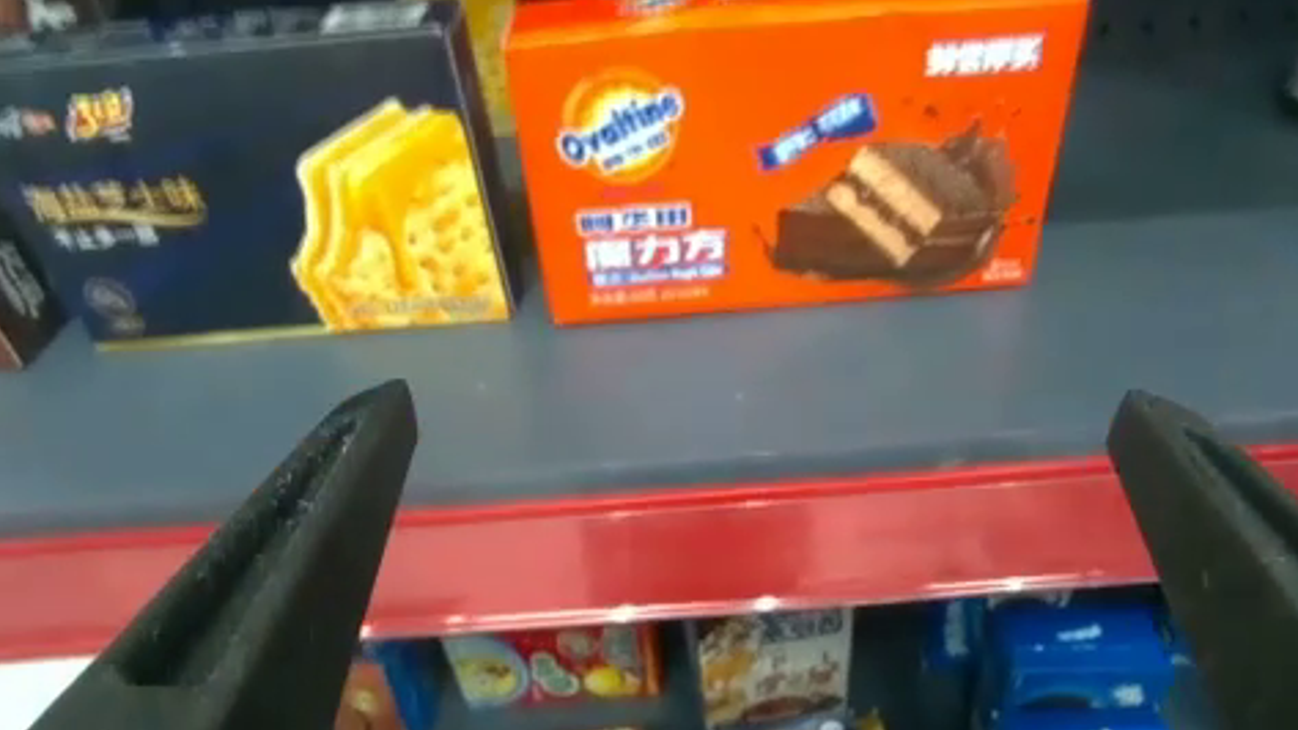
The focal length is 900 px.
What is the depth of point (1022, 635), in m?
0.561
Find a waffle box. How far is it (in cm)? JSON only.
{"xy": [237, 163], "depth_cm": 28.8}
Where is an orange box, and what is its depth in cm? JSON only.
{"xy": [791, 135], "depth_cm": 28.8}
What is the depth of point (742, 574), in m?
0.282
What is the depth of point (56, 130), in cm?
27.9
